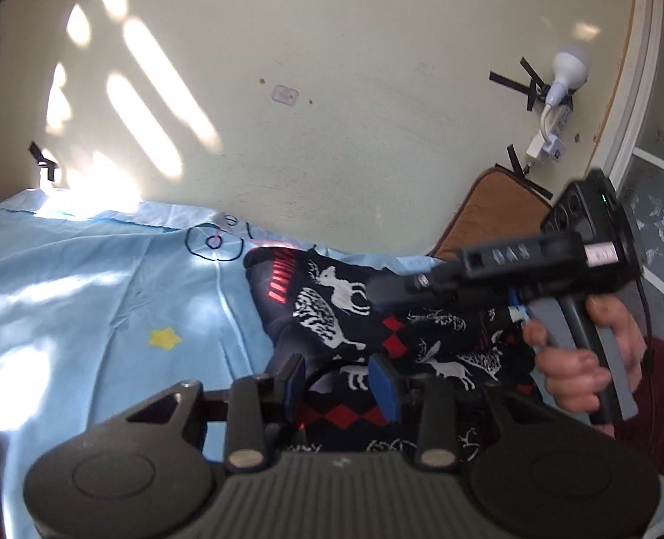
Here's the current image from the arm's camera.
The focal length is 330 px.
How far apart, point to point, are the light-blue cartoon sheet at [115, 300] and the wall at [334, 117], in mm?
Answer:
Approximately 384 mm.
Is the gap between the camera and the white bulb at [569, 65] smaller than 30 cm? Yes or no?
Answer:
No.
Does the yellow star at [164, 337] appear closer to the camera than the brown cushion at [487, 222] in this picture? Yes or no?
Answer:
Yes.
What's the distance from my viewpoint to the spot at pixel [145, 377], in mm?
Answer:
192 mm from the camera.
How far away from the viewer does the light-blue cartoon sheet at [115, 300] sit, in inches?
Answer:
About 10 in from the camera.
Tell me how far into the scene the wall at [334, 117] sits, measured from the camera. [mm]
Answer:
I'd estimate 455 mm.
